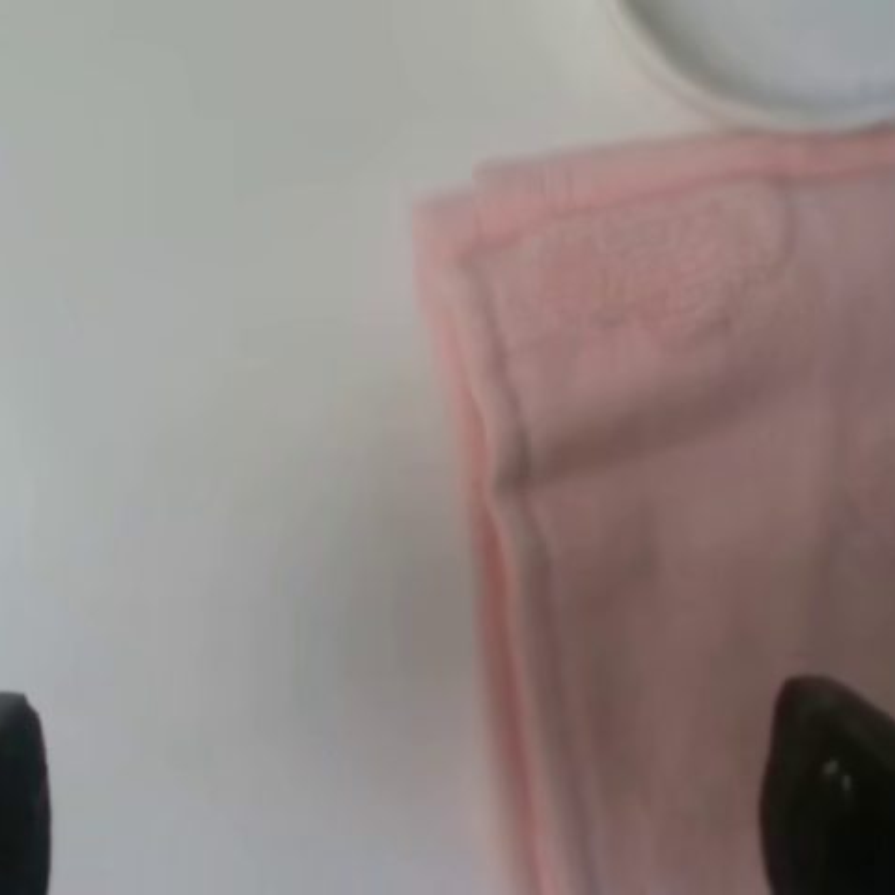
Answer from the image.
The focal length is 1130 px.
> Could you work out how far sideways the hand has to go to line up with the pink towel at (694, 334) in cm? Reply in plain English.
Measured sideways from the fingers, the position of the pink towel is 4.6 centimeters right.
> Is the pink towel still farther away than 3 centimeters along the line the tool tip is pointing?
Yes.
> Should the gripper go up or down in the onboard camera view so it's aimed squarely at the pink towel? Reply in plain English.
To aim directly at the pink towel, the end effector must shift, in its own camera frame, up.
